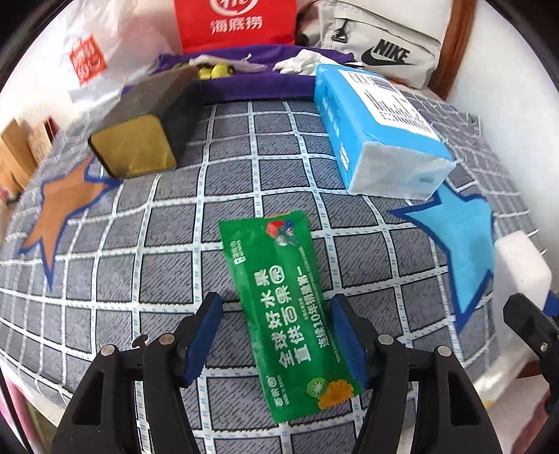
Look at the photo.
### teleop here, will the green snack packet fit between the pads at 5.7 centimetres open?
Yes.

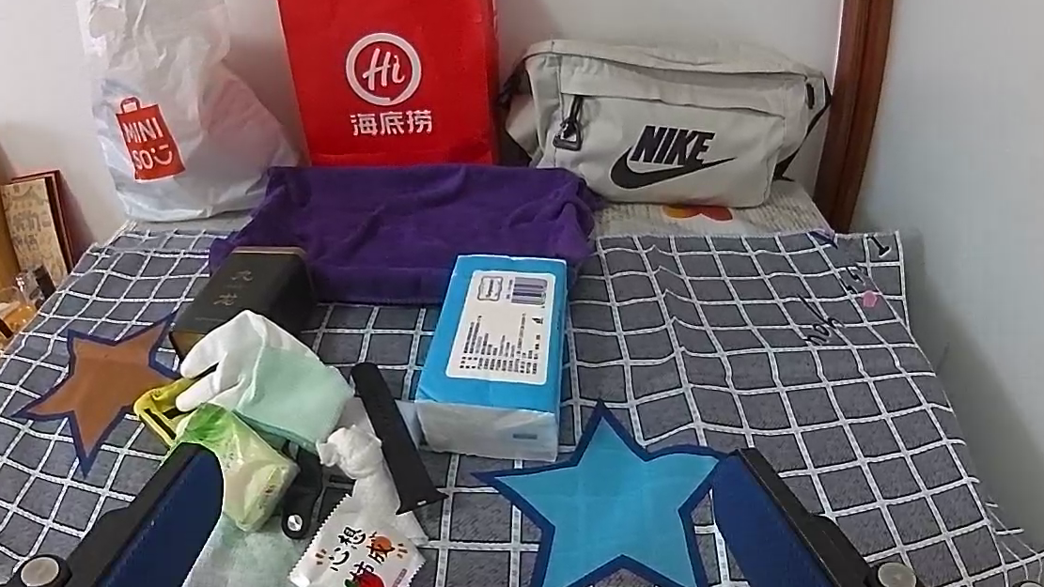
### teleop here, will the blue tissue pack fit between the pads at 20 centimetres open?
Yes.

